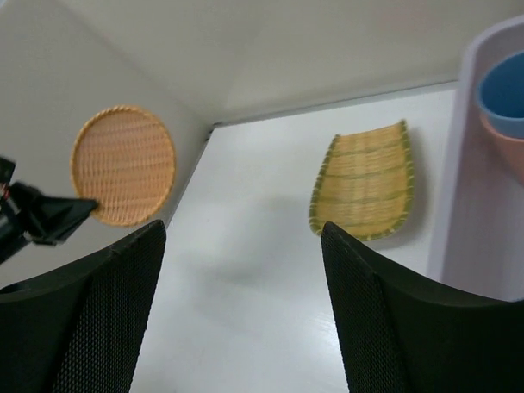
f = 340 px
With the blue cup held fixed, is a leftward move what the gripper needs to line up with it?
A: No B: Yes
A
What lateral direction should the gripper take to retreat from the round woven-look plate at (122,160)?
A: right B: left
A
Would going 20cm forward leave the gripper's fingertips short of the round woven-look plate at (122,160)?
A: No B: Yes
B
So to get the blue cup to the round woven-look plate at (122,160), are we moving it closer to the camera or farther from the camera?
A: farther B: closer
A
